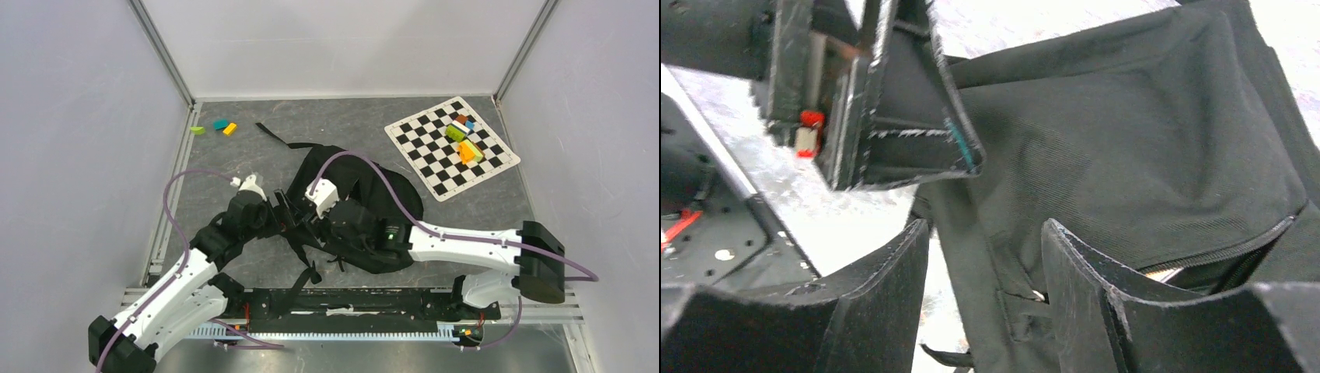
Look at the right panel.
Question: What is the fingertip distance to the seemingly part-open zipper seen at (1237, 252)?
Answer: 0.137 metres

